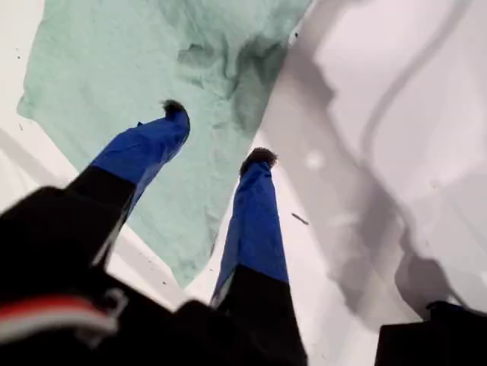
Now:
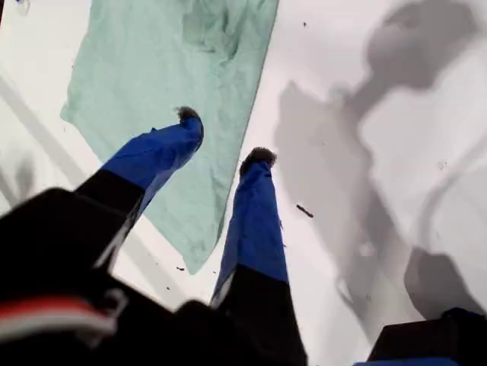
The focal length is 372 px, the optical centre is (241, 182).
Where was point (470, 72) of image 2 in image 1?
[464, 98]
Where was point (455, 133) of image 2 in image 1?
[447, 154]
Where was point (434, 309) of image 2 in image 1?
[419, 300]
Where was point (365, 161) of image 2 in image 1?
[359, 174]
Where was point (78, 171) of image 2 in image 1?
[47, 170]
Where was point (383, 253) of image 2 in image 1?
[377, 256]
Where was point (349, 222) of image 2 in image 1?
[344, 228]
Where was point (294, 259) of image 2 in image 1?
[291, 260]
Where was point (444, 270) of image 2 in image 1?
[432, 271]
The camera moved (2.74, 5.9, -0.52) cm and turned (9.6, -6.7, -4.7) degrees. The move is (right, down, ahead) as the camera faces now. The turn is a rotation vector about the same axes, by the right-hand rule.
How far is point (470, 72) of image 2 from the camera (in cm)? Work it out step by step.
Same point in image 1: (464, 98)
Lens distortion: small
With the camera's turn undone = (464, 98) rotated by (-9.6, 6.7, 4.7) degrees = (527, 179)
Parallax in y = 179 − 72 = 107 px
Pixels from centre = 179 − 182 = -3 px
Depth = (focal length × move down − pixels from centre × move ahead) / parallax = (372 × 5.9 − (-3) × (-0.52)) / 107 = (2194.8 − 1.56) / 107 = 2193.24 / 107 = 20.5 cm
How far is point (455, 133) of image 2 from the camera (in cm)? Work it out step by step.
Same point in image 1: (447, 154)
Lens distortion: small
With the camera's turn undone = (447, 154) rotated by (-9.6, 6.7, 4.7) degrees = (509, 237)
Parallax in y = 237 − 133 = 104 px
Pixels from centre = 237 − 182 = 55 px
Depth = (focal length × move down − pixels from centre × move ahead) / parallax = (372 × 5.9 − 55 × (-0.52)) / 104 = (2194.8 − (-28.6)) / 104 = 2223.4 / 104 = 21.4 cm
